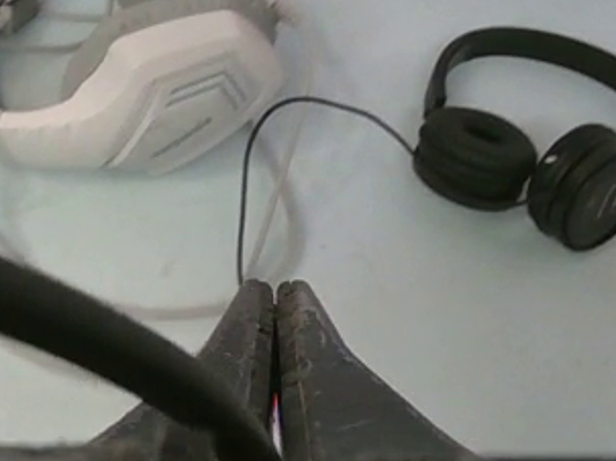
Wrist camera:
### In the picture, if the white headphones near (176, 66) slid a little to the left, would the sideways gap between the white headphones near (176, 66) and the ear cup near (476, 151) widen?
Yes.

### Viewed upside down, would the ear cup look lower in the photo than the white headphones near (176, 66)?
No.

### If columns are counted from the image's left edge, is the small black headphones near (590, 182)'s column number minus the white headphones near (176, 66)'s negative or positive?
Positive.

### If claim one is that the ear cup is narrower than the white headphones near (176, 66) and claim two is that the ear cup is wider than the white headphones near (176, 66), which is accurate, claim two or claim one?
Claim one.

### Is it false that the ear cup is smaller than the white headphones near (176, 66) in real life?
No.

### Hauling the small black headphones near (590, 182) over to the ear cup, which side of the small black headphones near (590, 182) is the trailing side, left or right?
Right.

